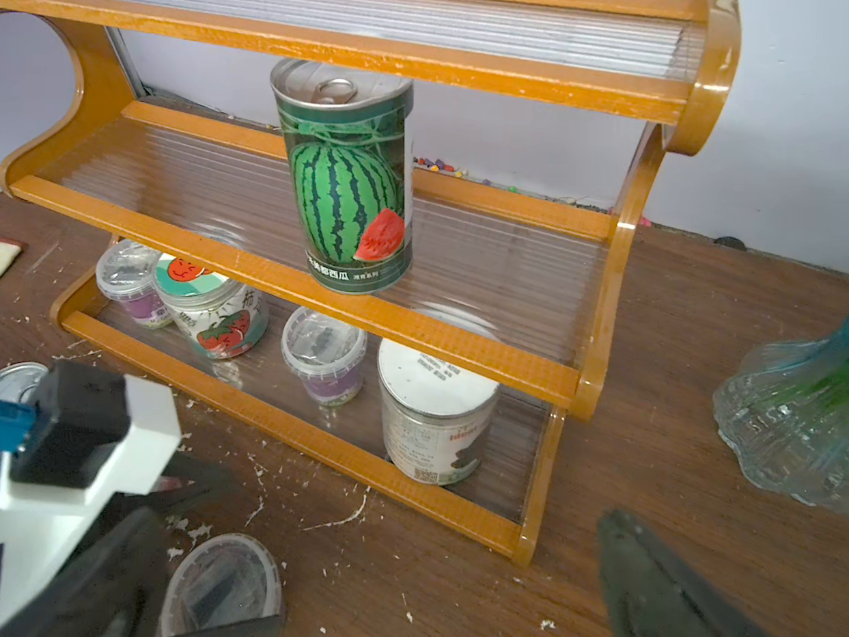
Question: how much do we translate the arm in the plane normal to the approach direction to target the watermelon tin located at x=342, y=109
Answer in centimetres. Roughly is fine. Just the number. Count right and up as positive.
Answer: [-2, +6]

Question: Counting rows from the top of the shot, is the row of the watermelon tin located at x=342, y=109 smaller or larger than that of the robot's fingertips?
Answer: Smaller.

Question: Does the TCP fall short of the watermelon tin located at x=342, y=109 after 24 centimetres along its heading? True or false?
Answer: False.

